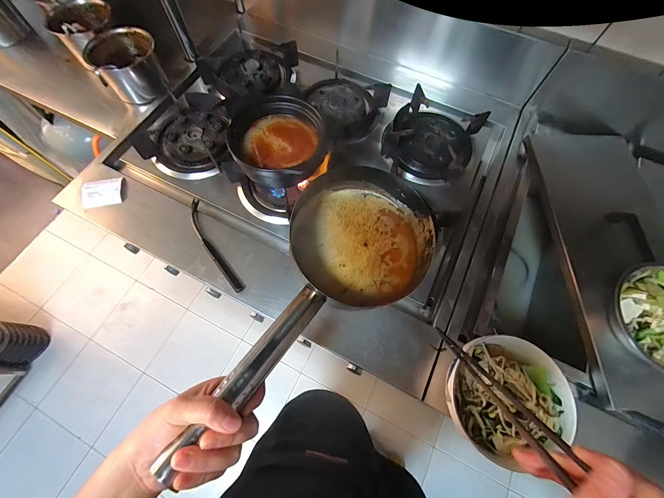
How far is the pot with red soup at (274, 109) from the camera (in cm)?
54.9
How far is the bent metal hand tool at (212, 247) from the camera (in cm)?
57.8
